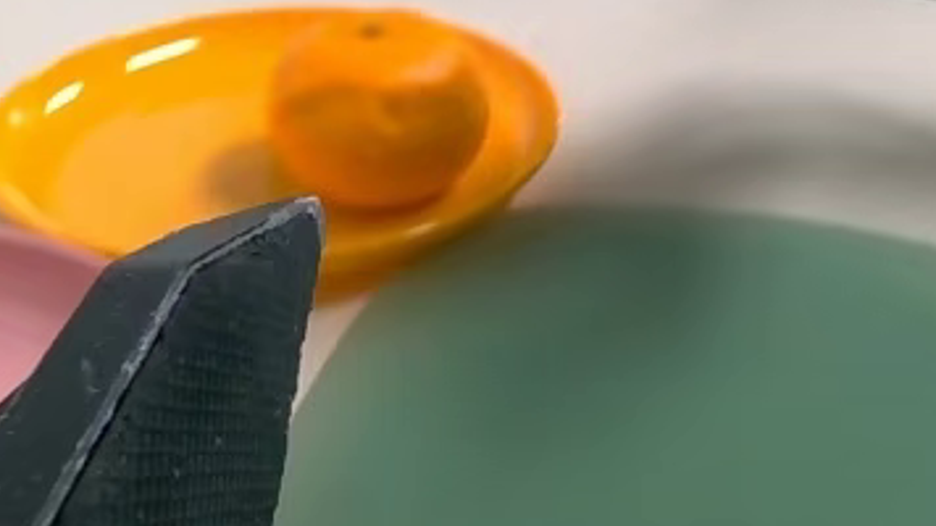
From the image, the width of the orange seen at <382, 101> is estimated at 6.9 cm.
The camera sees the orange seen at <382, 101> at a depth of 31.8 cm.
